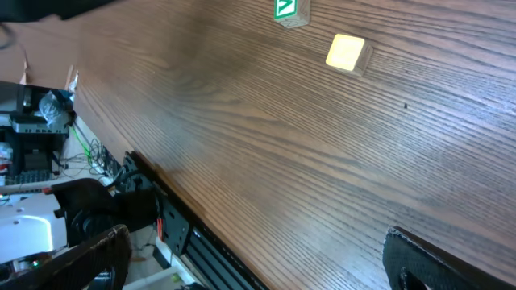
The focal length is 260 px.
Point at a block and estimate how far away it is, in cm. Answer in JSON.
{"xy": [350, 52], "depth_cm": 24.2}
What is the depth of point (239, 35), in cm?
36.8
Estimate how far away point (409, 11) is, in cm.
23.8
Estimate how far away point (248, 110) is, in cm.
35.9
